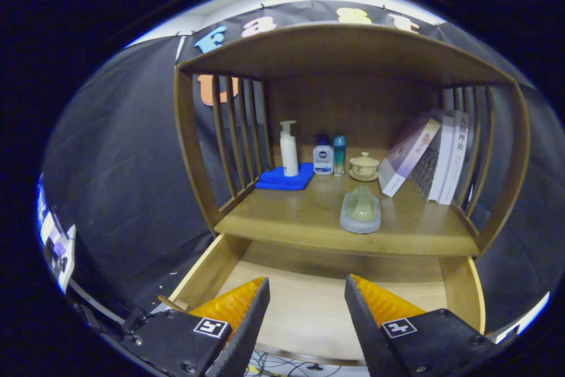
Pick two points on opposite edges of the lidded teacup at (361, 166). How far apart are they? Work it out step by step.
Real size ≈ 7.7 cm
Edges: (350, 165), (378, 168)
Size in pixels = √((378 - 350)² + (168 - 165)²) = 28 px
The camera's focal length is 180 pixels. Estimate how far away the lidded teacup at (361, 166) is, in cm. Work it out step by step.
Distance = focal length · real size / size in pixels = 180 · 7.7 / 28 = 49.5 cm
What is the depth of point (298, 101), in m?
0.458
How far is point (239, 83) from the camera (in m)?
0.320
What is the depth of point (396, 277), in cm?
34.2
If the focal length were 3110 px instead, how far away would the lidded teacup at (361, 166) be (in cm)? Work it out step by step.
Distance = focal length · real size / size in pixels = 3110 · 7.7 / 28 = 855.2 cm
